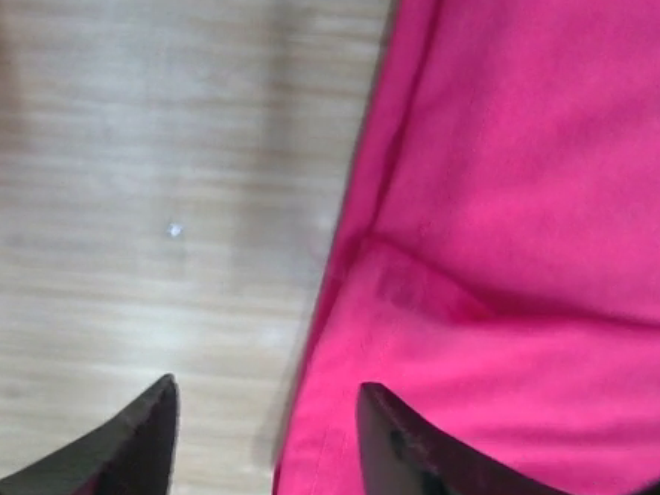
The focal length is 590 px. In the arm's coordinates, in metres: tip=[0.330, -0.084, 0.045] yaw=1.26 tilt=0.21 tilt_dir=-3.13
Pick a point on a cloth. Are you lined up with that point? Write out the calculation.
Cloth: at (543, 272)
Where the gripper would land: (280, 306)
Error right in the image ≈ 0.072 m
Error up in the image ≈ 0.019 m
Image right, in the arm's axes = (cos(yaw), sin(yaw)) = (cos(1.26), sin(1.26)) = (0.306, 0.952)
Image up, in the arm's axes = (-sin(yaw), cos(yaw)) = (-0.952, 0.306)
Move = error right × image right + error up × image up = 0.072 × (0.306, 0.952) + 0.019 × (-0.952, 0.306) = (0.004, 0.074) m
Target = tip + move = (0.330, -0.084) + (0.004, 0.074) = (0.334, -0.010) m
Length of the move = √(0.004² + 0.074²) = 0.074 m
Lined up (within 0.02 m)? 0.074 ≥ 0.02, so no
